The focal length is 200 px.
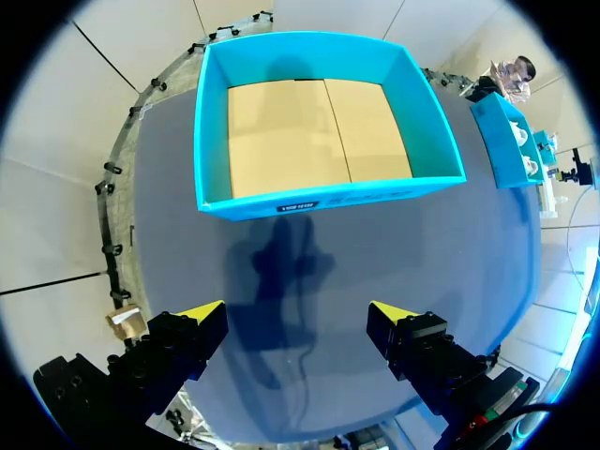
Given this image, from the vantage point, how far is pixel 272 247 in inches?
13.19

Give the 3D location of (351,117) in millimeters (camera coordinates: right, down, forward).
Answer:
(107, -227, 349)

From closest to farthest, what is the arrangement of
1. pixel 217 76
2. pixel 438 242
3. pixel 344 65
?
pixel 217 76
pixel 344 65
pixel 438 242

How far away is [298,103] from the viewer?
341mm

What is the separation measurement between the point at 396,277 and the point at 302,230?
20.8 centimetres

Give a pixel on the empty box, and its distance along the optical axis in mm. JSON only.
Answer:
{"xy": [211, 142], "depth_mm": 231}

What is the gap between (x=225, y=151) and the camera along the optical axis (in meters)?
0.302

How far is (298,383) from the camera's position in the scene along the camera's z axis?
328mm

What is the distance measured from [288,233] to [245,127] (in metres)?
0.219

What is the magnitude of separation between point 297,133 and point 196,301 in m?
0.368

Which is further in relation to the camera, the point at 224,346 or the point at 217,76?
the point at 224,346

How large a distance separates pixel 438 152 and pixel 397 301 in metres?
0.294

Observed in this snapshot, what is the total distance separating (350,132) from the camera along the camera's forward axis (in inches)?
13.68

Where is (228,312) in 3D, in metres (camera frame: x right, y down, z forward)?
(-0.129, 0.153, 0.325)

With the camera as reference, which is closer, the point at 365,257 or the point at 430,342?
the point at 430,342

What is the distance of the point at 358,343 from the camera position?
340 mm

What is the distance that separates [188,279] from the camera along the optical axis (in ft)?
1.056

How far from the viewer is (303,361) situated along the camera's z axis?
0.331 metres
